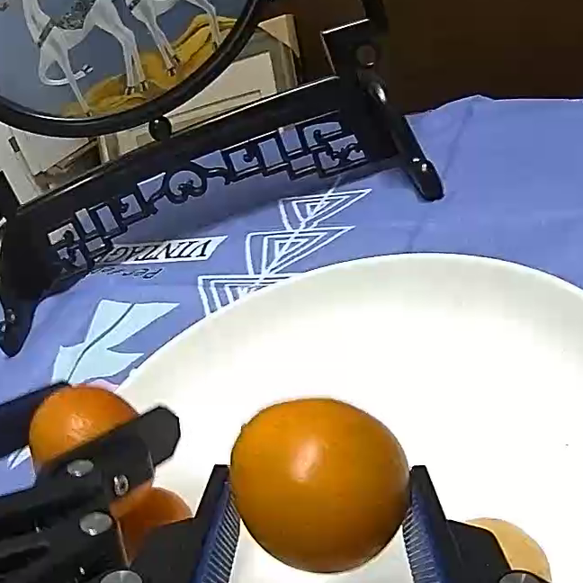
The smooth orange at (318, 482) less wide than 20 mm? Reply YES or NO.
NO
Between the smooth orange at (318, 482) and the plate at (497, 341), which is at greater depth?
the plate
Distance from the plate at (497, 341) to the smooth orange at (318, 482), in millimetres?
168 mm
